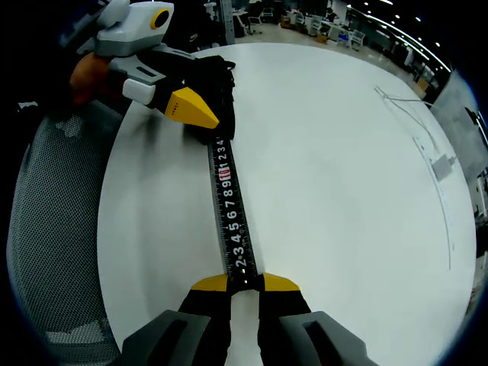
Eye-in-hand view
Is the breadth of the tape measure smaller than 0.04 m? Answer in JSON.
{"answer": true}

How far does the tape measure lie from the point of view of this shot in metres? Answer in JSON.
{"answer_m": 0.114}

